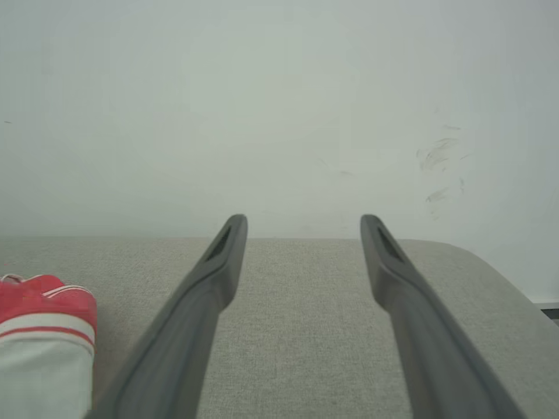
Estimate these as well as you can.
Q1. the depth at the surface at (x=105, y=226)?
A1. 626 mm.

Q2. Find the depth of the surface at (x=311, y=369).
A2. 235 mm.

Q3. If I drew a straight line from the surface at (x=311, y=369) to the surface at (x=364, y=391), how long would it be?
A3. 44 mm.

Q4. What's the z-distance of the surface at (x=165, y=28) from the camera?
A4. 480 mm.

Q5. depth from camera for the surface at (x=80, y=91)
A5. 522 mm.

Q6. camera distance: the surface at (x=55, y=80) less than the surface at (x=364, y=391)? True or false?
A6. False.

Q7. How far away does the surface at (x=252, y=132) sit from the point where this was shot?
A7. 541 mm.

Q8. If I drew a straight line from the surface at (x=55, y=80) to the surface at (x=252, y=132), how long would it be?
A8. 359 mm.

